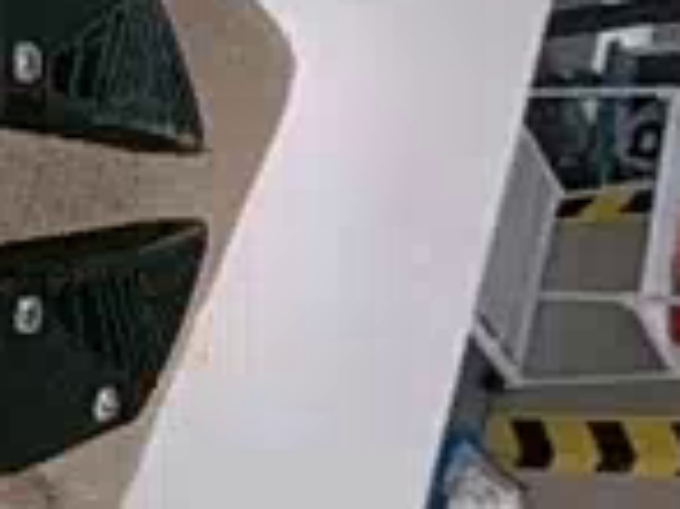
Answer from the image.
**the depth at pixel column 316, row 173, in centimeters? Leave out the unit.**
44.1

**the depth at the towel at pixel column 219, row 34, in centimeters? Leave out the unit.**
33.8

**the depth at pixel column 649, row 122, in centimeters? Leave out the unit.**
256.3

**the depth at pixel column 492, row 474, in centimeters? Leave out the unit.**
208.0

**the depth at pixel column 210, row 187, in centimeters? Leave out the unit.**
33.8

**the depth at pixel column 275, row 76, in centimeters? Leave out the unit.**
35.2

